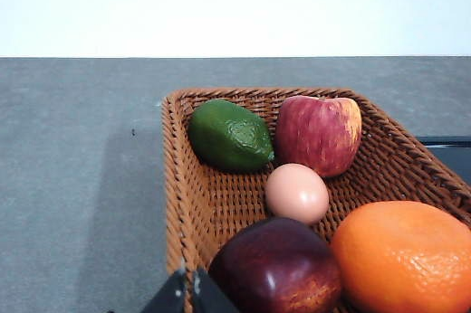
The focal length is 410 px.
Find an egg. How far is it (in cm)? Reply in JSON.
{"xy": [297, 194], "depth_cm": 28.7}
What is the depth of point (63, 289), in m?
0.272
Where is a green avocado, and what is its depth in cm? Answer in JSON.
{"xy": [232, 135], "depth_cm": 34.5}
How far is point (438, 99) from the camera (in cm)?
56.8
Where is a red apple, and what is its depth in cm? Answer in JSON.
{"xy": [318, 133], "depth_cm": 32.9}
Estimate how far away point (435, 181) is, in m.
0.288
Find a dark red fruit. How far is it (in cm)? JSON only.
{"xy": [279, 272], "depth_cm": 19.6}
